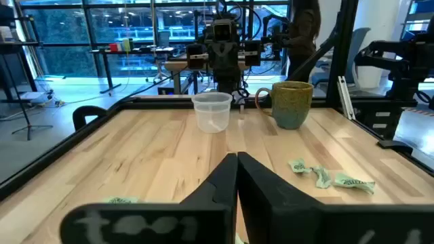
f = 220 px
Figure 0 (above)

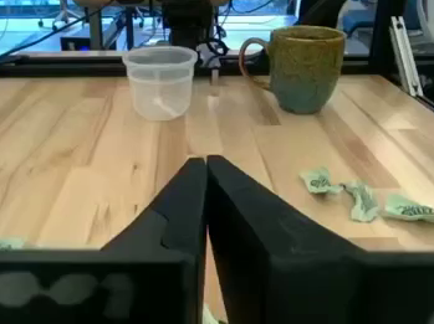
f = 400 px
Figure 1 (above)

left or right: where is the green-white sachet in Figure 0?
Right

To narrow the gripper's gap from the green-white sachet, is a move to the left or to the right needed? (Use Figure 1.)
Right

